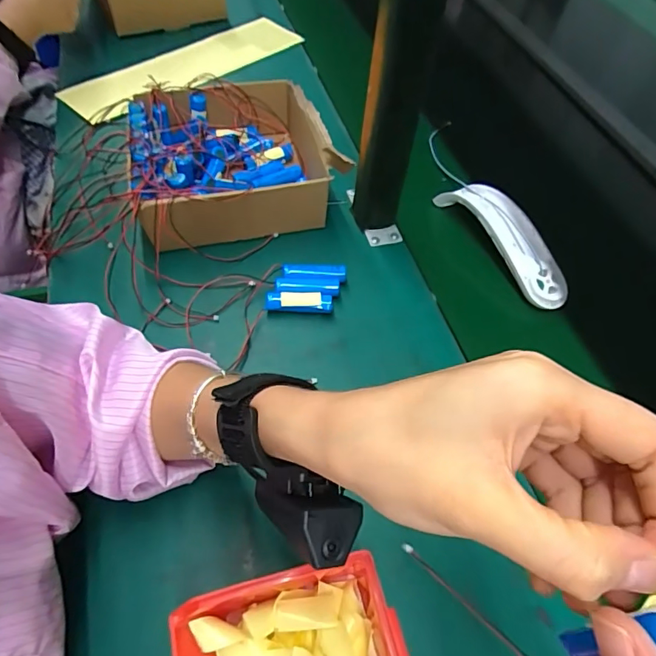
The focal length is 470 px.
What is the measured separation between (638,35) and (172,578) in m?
1.977

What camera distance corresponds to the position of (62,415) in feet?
0.881

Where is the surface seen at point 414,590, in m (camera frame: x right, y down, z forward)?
(0.065, 0.197, 0.350)

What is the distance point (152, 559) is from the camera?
0.352m

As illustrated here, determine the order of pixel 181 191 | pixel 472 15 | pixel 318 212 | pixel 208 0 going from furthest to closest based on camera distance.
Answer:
1. pixel 472 15
2. pixel 208 0
3. pixel 318 212
4. pixel 181 191

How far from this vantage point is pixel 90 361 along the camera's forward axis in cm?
29.7

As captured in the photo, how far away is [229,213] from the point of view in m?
0.497

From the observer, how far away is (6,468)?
23.2 cm

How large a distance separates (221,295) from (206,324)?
38 millimetres

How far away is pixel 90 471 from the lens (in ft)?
1.003

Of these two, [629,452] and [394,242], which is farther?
[394,242]

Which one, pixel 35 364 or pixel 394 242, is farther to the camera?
pixel 394 242

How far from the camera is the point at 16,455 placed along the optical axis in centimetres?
23.6

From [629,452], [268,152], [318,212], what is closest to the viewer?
[629,452]

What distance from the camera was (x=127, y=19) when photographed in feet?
2.417

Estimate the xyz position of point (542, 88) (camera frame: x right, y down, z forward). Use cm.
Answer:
(60.8, -67.9, 133.8)

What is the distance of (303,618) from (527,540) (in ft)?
0.785

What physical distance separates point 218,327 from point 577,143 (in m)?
1.375

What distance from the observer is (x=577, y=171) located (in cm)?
148.1

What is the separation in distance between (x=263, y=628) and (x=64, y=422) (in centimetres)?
19.0

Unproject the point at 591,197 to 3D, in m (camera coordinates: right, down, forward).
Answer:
(0.853, -0.423, 1.523)

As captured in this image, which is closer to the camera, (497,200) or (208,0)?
(497,200)

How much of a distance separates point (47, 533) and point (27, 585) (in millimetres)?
33
